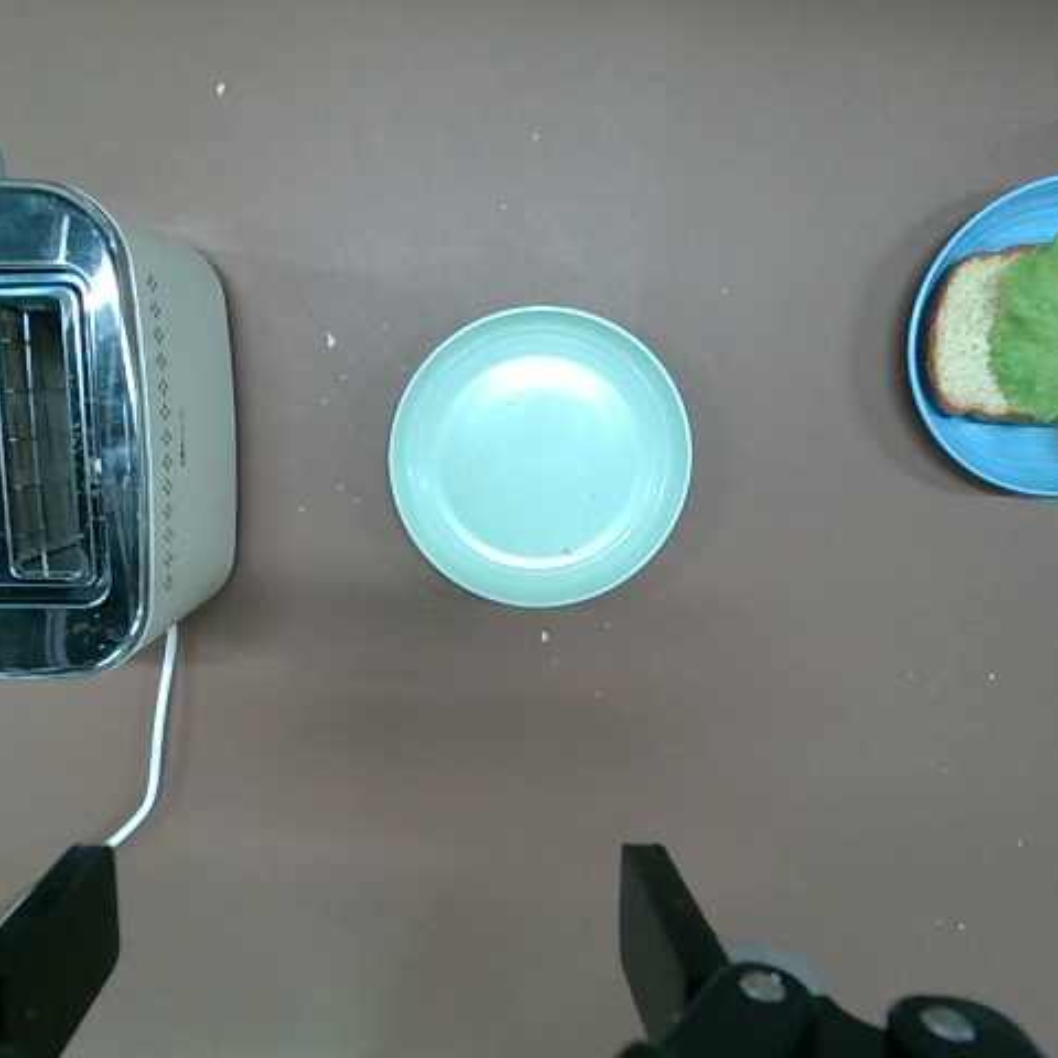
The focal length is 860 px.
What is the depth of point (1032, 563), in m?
0.581
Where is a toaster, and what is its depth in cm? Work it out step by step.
Position in the image: (166, 422)
Edges: (14, 178), (72, 675)
Size in pixels = √((72 - 14)² + (675 - 178)²) = 500 px
True size ≈ 24.5 cm
Distance from the camera = focal length × true size / size in pixels = 860 × 24.5 / 500 = 42.1 cm
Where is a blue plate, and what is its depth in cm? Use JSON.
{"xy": [1015, 461], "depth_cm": 56.1}
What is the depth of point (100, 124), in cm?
57.0
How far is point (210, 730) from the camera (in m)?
0.636
